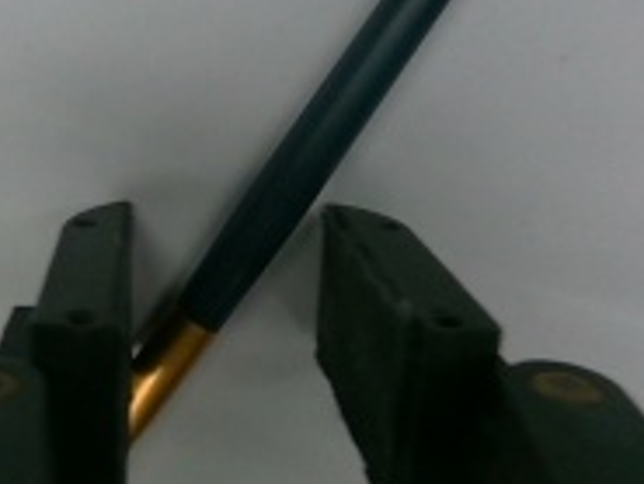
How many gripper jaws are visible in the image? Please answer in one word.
Two
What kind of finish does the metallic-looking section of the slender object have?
Smooth and shiny
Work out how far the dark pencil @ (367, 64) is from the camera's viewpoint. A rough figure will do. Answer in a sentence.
I'd estimate 97 mm.
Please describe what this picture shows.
A slender dark rod with a shiny gold-coloured section lies diagonally on a pale surface between the two black jaws of a gripper.
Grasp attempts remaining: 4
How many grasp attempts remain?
There are 4 grasp attempts remaining.
